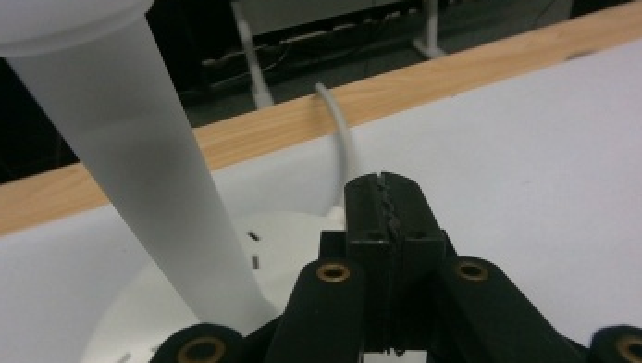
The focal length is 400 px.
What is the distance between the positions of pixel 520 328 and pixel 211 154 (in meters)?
0.281

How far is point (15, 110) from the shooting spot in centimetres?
124.3

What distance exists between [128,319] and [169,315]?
0.056 feet

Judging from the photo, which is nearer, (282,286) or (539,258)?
(282,286)

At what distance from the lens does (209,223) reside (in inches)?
4.01

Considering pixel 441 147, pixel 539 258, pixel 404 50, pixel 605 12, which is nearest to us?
pixel 539 258

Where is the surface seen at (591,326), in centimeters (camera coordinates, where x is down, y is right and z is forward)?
(5.6, 10.4, 14.7)

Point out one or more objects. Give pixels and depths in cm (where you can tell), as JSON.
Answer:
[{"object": "table", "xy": [578, 167], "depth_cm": 21.4}, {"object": "white cable", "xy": [345, 137]}, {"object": "lamp stem", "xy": [147, 171], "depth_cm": 8.4}]

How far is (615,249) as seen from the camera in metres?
0.172

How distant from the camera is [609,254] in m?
0.170

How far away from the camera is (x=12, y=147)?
126.6 cm

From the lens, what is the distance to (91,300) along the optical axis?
19.8 centimetres

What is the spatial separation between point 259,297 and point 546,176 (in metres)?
0.173

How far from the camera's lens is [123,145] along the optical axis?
0.257 ft

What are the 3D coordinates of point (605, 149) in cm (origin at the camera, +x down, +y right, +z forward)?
(-1.9, 16.4, 22.2)

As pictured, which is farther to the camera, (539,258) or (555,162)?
(555,162)

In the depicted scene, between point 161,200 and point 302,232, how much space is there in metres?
0.084

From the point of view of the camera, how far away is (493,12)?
6.747 feet
